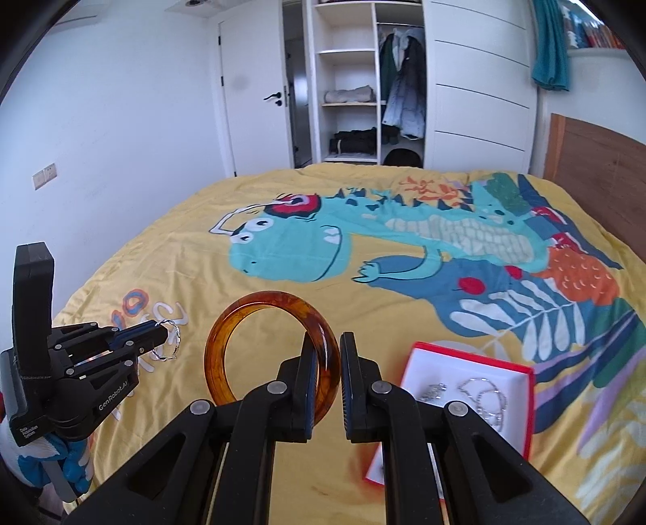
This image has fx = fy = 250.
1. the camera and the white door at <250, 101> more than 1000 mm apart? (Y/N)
Y.
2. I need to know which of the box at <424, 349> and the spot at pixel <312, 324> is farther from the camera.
The box at <424, 349> sits farther back.
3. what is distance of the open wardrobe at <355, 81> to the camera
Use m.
It's about 1.465 m away.
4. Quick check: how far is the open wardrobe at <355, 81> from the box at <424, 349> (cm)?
Roughly 195.0 cm.
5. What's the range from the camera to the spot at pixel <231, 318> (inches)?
It's roughly 4.9 in from the lens.
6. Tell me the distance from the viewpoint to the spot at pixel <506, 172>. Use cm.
Depth: 80.7 cm.
